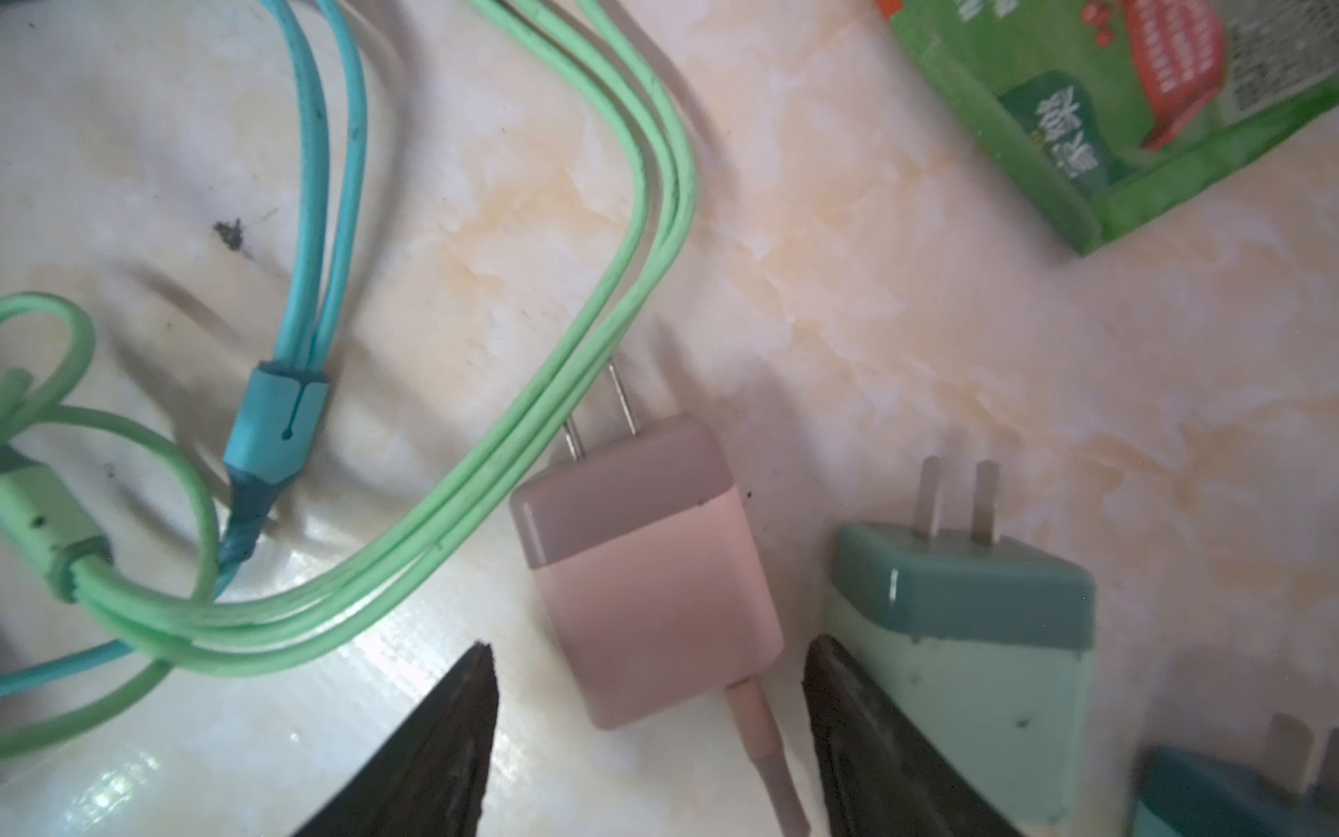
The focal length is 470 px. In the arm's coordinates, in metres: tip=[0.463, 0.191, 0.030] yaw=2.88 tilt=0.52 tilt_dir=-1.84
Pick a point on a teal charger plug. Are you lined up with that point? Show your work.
Teal charger plug: at (959, 614)
Spot straight below the gripper: (645, 665)
Error right in the image: about 0.057 m
Error up in the image: about 0.013 m
Image right, in the arm's axes = (cos(yaw), sin(yaw)) = (cos(2.88), sin(2.88)) = (-0.966, 0.259)
Image up, in the arm's axes = (-sin(yaw), cos(yaw)) = (-0.259, -0.966)
Move = error right * image right + error up * image up = 0.057 * (-0.966, 0.259) + 0.013 * (-0.259, -0.966) = (-0.058, 0.002) m
Goal = tip + move = (0.463, 0.191) + (-0.058, 0.002) = (0.405, 0.193) m
Distance to move = sqrt((-0.058)^2 + 0.002^2) = 0.058 m
Lined up (within 0.02 m)? 0.058 >= 0.02, so no
